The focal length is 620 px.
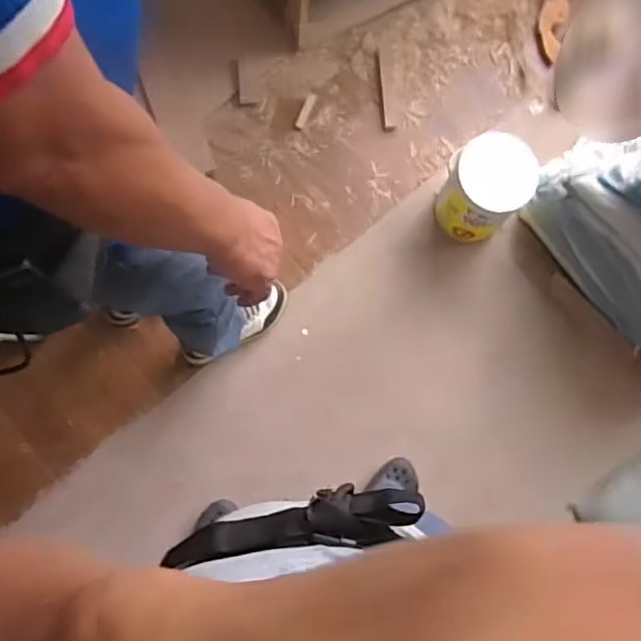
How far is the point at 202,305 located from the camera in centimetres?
95.3

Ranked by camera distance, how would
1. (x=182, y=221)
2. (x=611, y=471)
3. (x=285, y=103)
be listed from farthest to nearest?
(x=285, y=103), (x=611, y=471), (x=182, y=221)

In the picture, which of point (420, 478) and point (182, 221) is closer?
point (182, 221)

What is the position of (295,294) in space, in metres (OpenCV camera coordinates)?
(-0.057, -0.057, 1.421)

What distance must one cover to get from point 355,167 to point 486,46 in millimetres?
449

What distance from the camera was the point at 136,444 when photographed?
4.454ft

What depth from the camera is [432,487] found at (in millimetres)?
1386

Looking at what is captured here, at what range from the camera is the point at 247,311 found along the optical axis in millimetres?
1324

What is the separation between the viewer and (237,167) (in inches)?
58.01

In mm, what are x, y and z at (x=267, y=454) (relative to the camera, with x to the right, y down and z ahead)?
(-118, 298, 1346)

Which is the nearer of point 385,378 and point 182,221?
point 182,221

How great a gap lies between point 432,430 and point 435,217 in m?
0.495

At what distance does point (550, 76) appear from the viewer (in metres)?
1.573

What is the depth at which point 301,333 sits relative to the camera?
1.413 meters

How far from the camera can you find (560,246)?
4.680 feet

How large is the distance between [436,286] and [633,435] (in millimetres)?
561

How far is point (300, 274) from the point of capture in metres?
1.433

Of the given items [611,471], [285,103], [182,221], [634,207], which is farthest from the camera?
[285,103]

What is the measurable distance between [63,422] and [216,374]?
0.347 m

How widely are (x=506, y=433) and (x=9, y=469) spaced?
43.59 inches

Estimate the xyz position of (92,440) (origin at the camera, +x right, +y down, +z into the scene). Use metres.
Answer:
(-0.505, 0.266, 1.342)

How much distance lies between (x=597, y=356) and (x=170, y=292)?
1008mm
